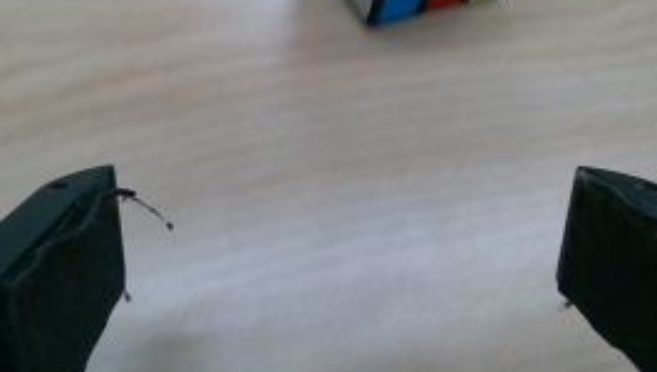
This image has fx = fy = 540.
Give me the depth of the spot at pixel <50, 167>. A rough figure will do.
Approximately 14 cm

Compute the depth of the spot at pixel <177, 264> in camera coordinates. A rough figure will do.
Approximately 13 cm

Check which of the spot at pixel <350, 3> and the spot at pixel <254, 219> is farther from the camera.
The spot at pixel <350, 3>

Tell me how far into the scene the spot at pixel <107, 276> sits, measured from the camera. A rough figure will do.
Approximately 9 cm

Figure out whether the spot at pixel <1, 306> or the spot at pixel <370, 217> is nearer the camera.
The spot at pixel <1, 306>

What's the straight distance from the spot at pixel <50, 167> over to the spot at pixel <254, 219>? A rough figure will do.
Approximately 6 cm

